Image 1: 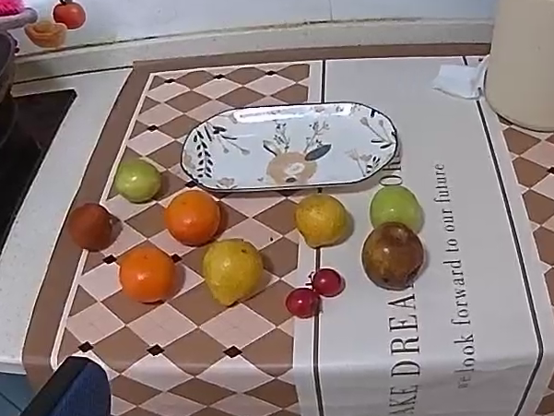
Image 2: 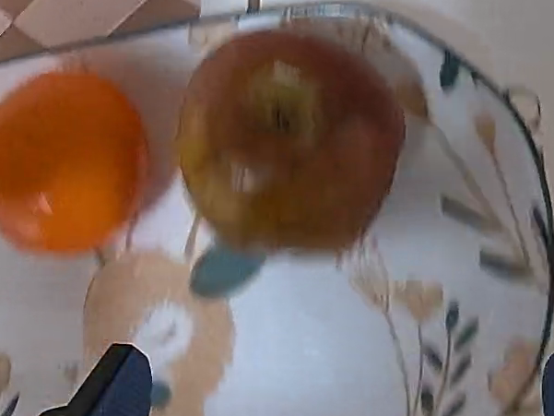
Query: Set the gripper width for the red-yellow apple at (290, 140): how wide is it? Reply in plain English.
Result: The width of the red-yellow apple at (290, 140) is 5.9 centimeters.
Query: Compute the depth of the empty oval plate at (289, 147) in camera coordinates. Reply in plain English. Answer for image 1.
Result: The empty oval plate at (289, 147) has a depth from the camera of 75.0 centimeters.
